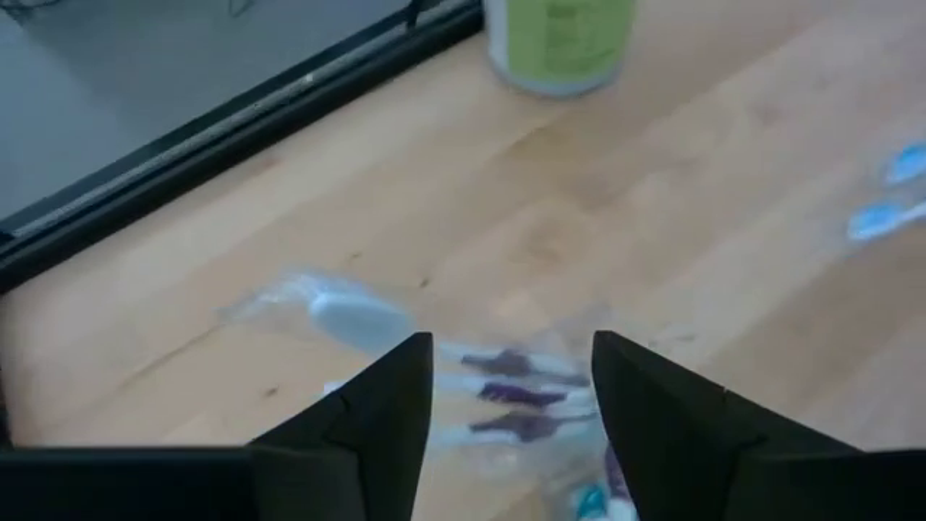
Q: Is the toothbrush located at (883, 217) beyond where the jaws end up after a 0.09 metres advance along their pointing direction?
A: yes
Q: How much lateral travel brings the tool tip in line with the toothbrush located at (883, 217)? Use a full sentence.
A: The left/right displacement of the toothbrush located at (883, 217) relative to the tool tip is 0.242 metres to the right.
